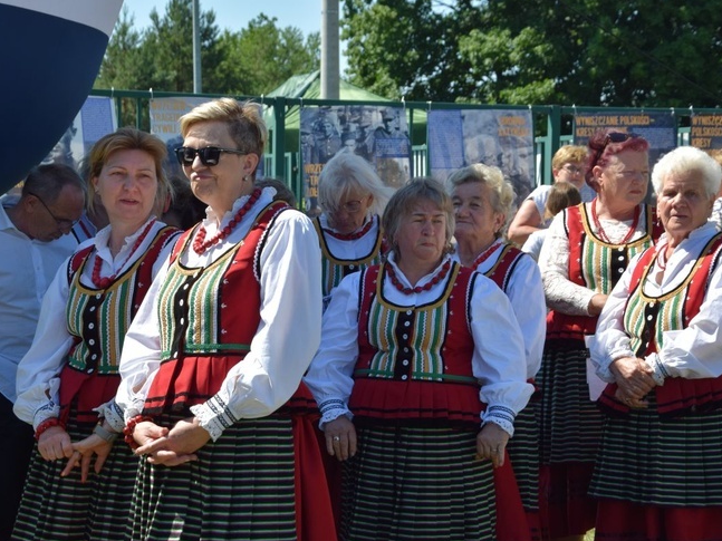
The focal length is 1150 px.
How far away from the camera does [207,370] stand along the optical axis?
128 inches

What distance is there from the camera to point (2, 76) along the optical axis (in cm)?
324

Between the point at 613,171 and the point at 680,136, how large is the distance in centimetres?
392

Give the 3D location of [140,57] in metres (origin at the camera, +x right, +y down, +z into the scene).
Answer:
(-8.87, -8.55, 46.06)

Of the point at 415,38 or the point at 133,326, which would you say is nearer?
the point at 133,326

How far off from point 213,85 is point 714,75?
26.0 meters

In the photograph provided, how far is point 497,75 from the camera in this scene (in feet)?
84.0

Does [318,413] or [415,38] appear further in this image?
[415,38]

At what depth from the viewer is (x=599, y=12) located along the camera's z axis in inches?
936

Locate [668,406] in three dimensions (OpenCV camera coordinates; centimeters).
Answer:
(111, 49, 416)

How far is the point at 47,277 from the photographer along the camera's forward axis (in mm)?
4257

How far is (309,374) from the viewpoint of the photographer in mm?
3887

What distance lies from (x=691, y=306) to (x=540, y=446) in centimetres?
97

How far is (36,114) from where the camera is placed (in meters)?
3.42

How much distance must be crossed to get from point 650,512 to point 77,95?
2.51 m

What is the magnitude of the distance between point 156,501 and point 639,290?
6.51 ft

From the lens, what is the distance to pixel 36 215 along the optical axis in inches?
168

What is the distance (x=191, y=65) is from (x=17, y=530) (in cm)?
4480

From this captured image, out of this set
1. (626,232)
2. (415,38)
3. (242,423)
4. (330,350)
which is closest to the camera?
(242,423)

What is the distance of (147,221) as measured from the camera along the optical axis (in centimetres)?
387

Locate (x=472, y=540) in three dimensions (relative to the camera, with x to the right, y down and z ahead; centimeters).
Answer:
(36, 87, 373)

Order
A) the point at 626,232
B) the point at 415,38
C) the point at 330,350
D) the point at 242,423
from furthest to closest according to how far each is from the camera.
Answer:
the point at 415,38 → the point at 626,232 → the point at 330,350 → the point at 242,423
